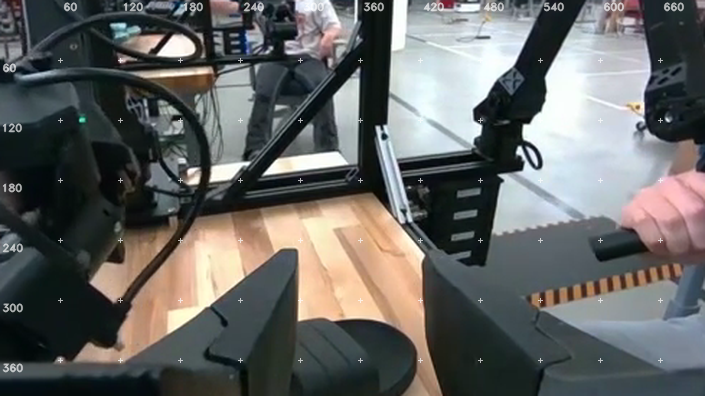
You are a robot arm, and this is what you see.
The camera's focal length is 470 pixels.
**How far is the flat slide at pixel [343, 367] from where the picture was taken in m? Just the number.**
0.37

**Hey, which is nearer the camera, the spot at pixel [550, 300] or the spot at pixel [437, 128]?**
spot at pixel [550, 300]

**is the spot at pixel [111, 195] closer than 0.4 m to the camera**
yes

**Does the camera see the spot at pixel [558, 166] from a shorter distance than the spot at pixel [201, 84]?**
no

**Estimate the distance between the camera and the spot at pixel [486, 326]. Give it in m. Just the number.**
0.07

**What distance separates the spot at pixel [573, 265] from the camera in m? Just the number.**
2.12

